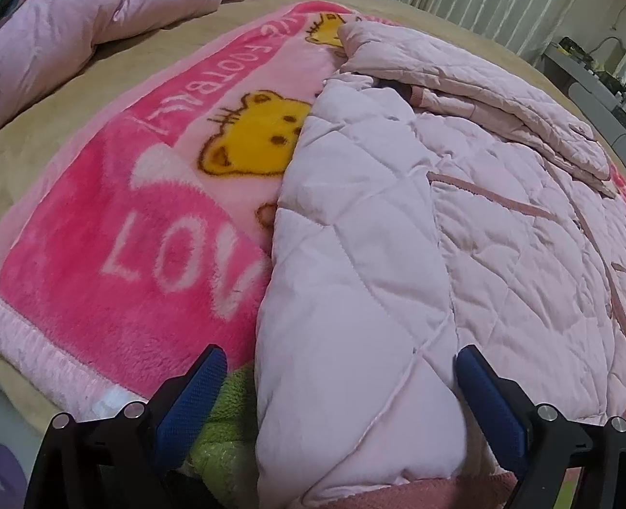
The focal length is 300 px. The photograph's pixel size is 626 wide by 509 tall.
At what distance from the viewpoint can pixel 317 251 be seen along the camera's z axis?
11.3 centimetres

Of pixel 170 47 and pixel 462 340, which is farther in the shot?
pixel 170 47

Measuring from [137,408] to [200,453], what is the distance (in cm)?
4.4

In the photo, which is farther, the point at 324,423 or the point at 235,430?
the point at 235,430

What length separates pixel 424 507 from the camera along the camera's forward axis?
49 millimetres

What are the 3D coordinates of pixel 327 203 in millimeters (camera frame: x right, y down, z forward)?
(7, -23, 136)

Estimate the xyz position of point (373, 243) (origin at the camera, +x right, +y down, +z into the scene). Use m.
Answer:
(0.026, -0.005, 0.125)

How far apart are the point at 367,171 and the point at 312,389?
12.6cm

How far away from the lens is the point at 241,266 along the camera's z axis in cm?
14.5

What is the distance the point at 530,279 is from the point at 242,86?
330 millimetres

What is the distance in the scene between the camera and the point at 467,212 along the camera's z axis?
16.3 centimetres

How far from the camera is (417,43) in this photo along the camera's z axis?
11.67 inches

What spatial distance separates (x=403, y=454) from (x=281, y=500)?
36 millimetres

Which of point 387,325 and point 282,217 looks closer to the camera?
point 387,325

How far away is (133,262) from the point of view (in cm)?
14.0

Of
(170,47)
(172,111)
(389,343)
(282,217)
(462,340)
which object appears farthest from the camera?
(170,47)

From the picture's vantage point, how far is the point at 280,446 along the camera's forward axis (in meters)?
0.07

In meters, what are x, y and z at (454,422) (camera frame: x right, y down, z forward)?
(0.046, 0.055, 0.079)

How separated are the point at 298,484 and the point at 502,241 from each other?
0.544 feet

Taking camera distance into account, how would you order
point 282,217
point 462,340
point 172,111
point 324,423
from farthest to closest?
1. point 172,111
2. point 282,217
3. point 462,340
4. point 324,423

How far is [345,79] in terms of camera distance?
0.28 meters

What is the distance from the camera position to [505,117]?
274mm

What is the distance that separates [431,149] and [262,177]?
13.4 cm
